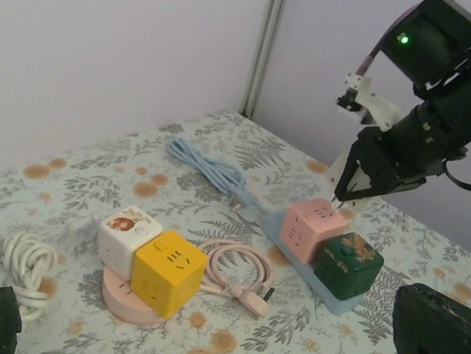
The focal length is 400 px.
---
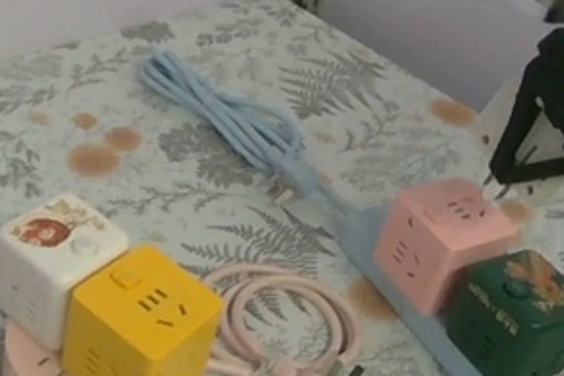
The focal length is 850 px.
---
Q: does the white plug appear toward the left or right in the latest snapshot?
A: Left
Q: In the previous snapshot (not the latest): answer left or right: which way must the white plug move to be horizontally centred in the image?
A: Right
